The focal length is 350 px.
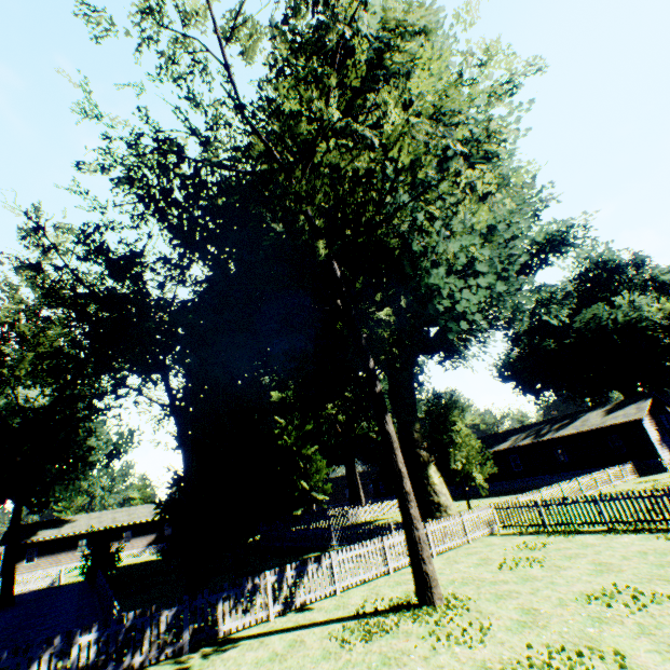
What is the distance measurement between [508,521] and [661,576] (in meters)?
10.6

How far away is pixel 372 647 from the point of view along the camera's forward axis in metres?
7.59

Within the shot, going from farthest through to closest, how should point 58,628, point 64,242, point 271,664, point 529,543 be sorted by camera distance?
point 64,242 → point 58,628 → point 529,543 → point 271,664

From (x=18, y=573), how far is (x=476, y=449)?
175 feet

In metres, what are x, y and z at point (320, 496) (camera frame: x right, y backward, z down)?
(-2.05, -48.73, 22.86)

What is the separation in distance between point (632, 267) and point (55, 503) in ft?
271

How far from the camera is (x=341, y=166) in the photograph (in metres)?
9.29

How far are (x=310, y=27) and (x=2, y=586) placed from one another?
38.0 m

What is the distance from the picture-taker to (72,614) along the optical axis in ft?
56.7

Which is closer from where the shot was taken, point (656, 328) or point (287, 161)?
point (287, 161)

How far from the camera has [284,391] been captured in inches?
2206

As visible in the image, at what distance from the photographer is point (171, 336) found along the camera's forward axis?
647 inches

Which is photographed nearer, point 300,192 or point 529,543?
point 300,192

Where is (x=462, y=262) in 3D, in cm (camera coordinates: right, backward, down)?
(530, -1447, -302)

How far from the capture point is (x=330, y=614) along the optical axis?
10206 mm

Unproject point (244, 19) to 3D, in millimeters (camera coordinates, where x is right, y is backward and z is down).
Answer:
(-2937, -11121, -10161)

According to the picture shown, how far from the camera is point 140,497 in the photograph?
65.3 metres

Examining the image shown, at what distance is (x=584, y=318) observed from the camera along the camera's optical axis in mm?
45427

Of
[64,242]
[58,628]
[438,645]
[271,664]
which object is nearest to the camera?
[438,645]

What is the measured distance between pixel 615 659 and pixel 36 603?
33013 millimetres

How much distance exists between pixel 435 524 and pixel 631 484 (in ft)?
64.7

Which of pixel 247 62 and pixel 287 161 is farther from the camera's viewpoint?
pixel 247 62

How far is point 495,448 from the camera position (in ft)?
131
